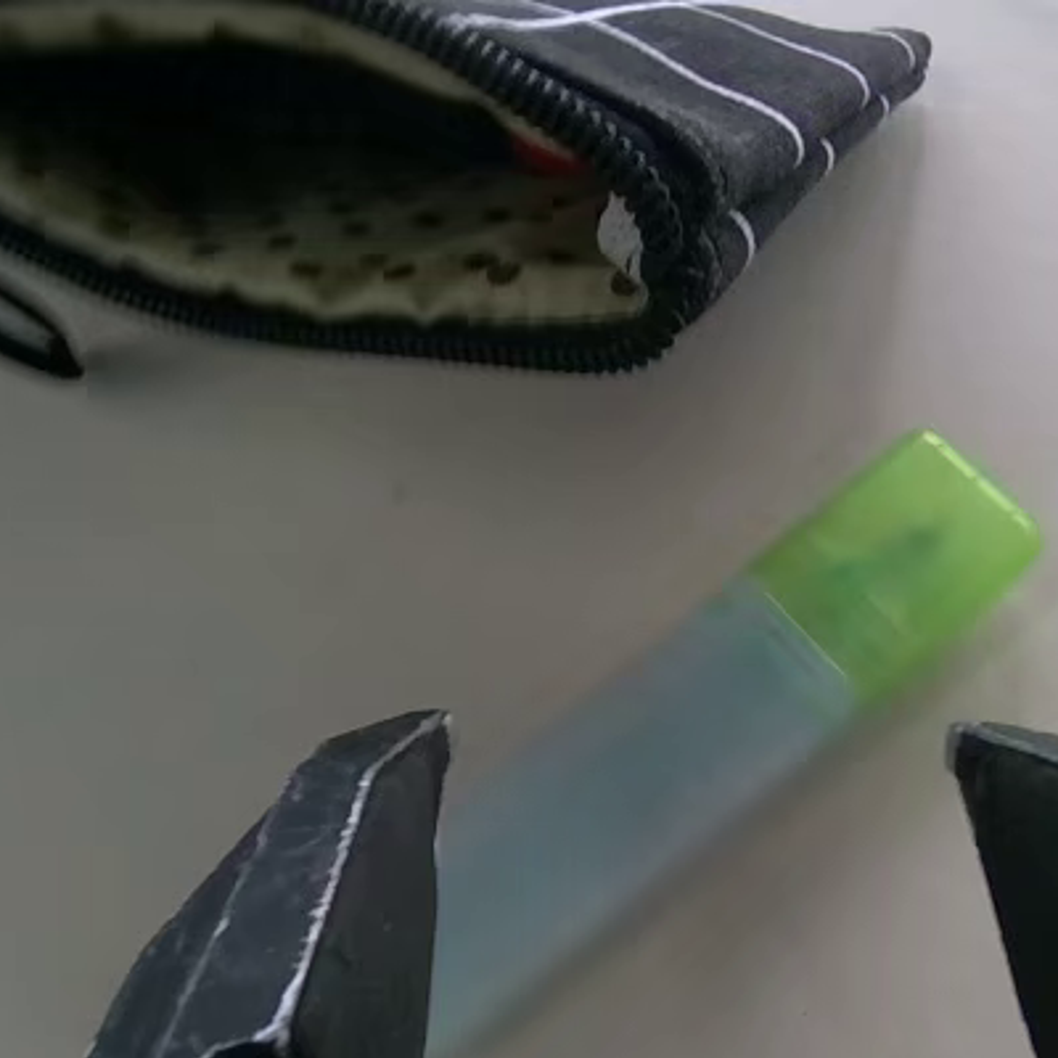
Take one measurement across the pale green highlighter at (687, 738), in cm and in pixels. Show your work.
Real size ~ 2.6 cm
Edge pixels: (629, 665), (745, 810)
Apparent size = sqrt((745 - 629)**2 + (810 - 665)**2) = 186 px
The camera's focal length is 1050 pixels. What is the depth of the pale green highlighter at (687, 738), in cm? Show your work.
Depth = focal length * real size / apparent size = 1050 * 2.6 / 186 = 14.7 cm
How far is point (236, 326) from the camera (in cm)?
16.6
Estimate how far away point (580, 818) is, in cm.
14.5
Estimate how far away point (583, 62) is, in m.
0.123
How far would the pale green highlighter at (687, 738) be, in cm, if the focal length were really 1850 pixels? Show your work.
Depth = focal length * real size / apparent size = 1850 * 2.6 / 186 = 25.9 cm
